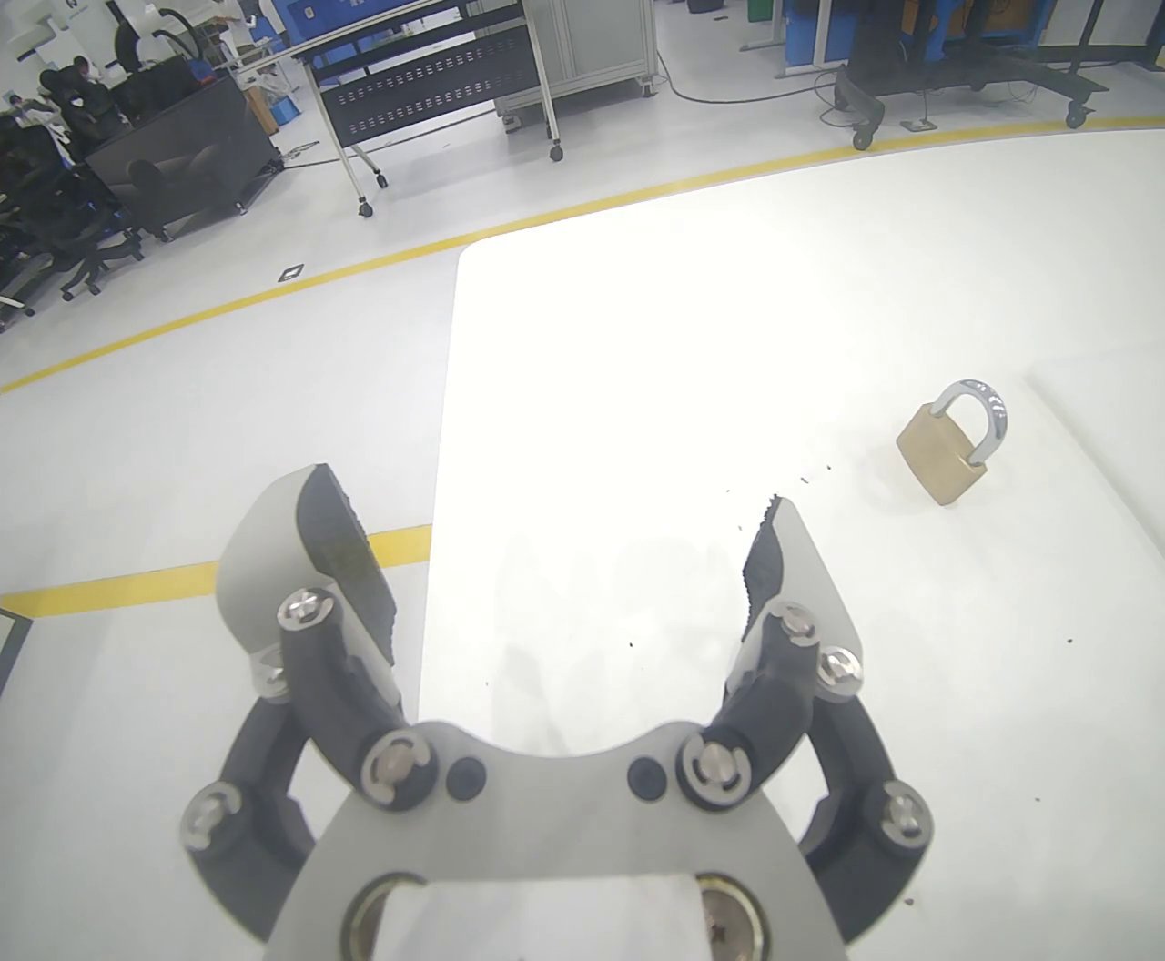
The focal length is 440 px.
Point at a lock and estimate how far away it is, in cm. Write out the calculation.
Position in the image: (946, 449)
Edges: (915, 475), (999, 396)
Span in the image = √((999 - 915)² + (475 - 396)²) = 115 px
Physical span ≈ 5.5 cm
Distance from the camera = focal length · physical span / span in the image = 440 · 5.5 / 115 = 21.0 cm
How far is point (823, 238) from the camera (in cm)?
35.9
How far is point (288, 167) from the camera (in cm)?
314.7
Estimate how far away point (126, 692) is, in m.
1.022
